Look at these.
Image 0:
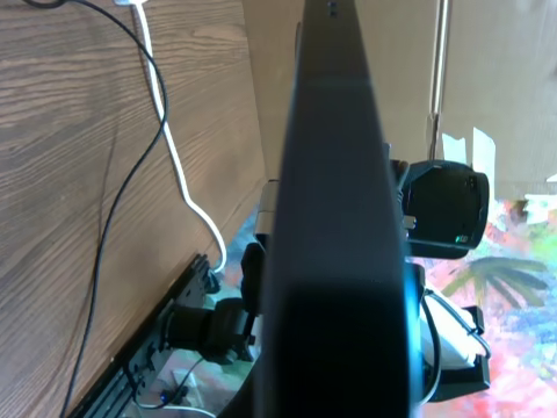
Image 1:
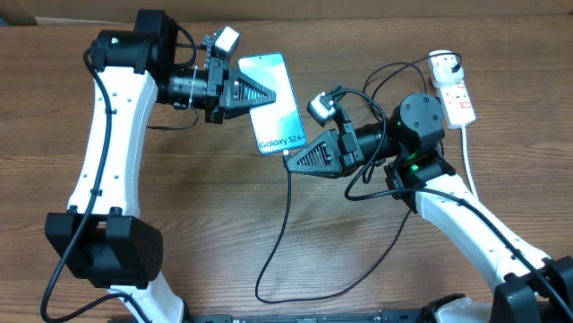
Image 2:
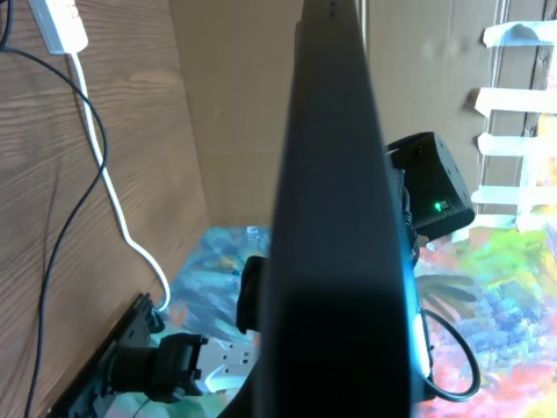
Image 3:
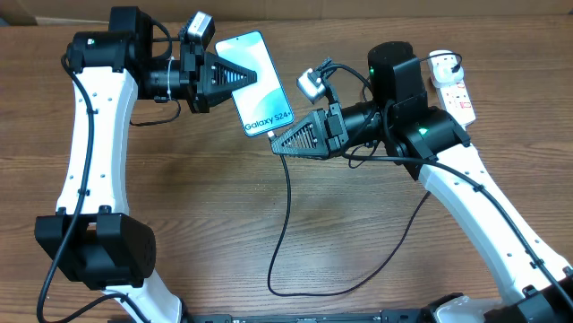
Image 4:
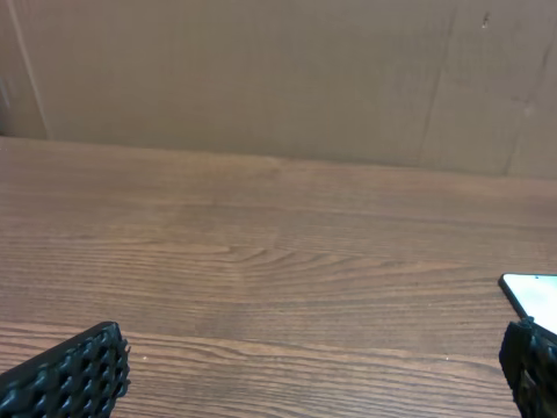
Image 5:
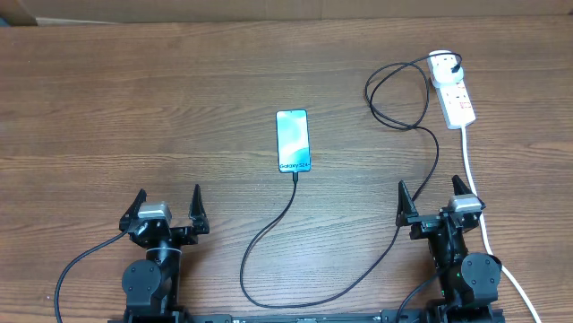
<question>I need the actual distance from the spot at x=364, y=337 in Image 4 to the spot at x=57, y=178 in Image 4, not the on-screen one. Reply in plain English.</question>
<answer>The spot at x=364, y=337 in Image 4 and the spot at x=57, y=178 in Image 4 sit about 46.0 cm from each other.</answer>
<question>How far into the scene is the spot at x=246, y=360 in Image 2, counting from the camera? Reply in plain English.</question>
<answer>As far as I can tell, the spot at x=246, y=360 in Image 2 is 52.4 cm from the camera.</answer>
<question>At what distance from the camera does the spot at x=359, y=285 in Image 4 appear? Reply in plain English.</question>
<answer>The z-distance from the camera to the spot at x=359, y=285 in Image 4 is 35.9 cm.</answer>
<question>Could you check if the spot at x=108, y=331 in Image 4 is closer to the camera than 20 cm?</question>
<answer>yes</answer>
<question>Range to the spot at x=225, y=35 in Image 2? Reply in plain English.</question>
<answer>The spot at x=225, y=35 in Image 2 is at a depth of 88.8 cm.</answer>
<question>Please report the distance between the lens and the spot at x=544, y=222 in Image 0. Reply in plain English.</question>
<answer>The depth of the spot at x=544, y=222 in Image 0 is 90.2 cm.</answer>
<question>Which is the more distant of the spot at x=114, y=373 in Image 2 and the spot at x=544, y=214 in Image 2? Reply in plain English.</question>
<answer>Between the spot at x=114, y=373 in Image 2 and the spot at x=544, y=214 in Image 2, the more distant from the lens is the spot at x=544, y=214 in Image 2.</answer>
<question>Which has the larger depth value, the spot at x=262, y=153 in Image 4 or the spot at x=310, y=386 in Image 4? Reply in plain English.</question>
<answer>For the spot at x=262, y=153 in Image 4 versus the spot at x=310, y=386 in Image 4, the deeper object is the spot at x=262, y=153 in Image 4.</answer>
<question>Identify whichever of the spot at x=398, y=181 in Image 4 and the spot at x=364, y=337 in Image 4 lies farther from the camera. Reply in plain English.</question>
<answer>Depth comparison of the spot at x=398, y=181 in Image 4 and the spot at x=364, y=337 in Image 4: the farther is the spot at x=398, y=181 in Image 4.</answer>
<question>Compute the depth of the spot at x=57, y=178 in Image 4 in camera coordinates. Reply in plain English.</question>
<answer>The estimated depth of the spot at x=57, y=178 in Image 4 from the camera is 53.4 cm.</answer>
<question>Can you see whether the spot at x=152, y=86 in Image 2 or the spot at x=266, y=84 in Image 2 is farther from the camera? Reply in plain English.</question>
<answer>Comparing the spot at x=152, y=86 in Image 2 with the spot at x=266, y=84 in Image 2, the object at greater depth is the spot at x=266, y=84 in Image 2.</answer>
